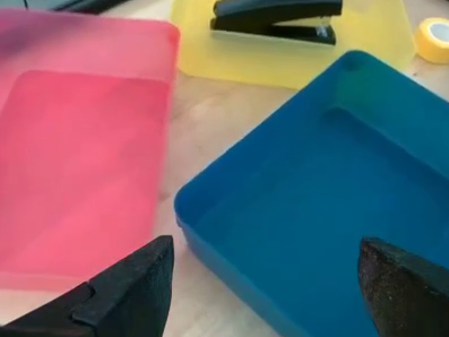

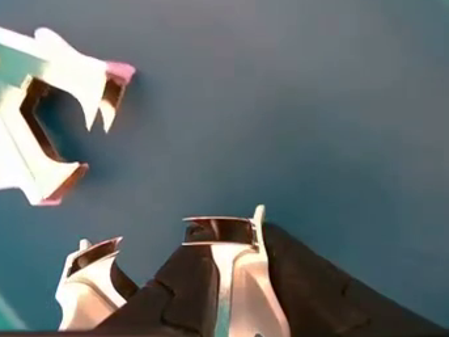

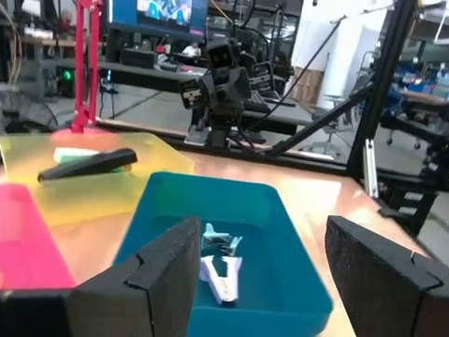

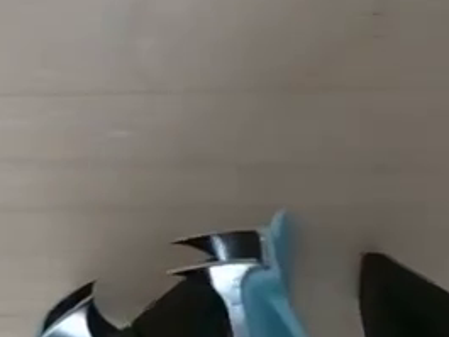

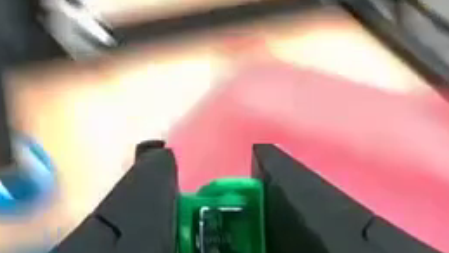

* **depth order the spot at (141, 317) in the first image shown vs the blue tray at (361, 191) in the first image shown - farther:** the blue tray at (361, 191) in the first image shown
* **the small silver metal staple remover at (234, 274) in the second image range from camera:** 3.5 in
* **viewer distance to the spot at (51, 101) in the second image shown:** 5.3 in
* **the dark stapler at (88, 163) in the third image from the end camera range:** 18.4 in
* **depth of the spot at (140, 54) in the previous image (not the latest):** 3.8 in
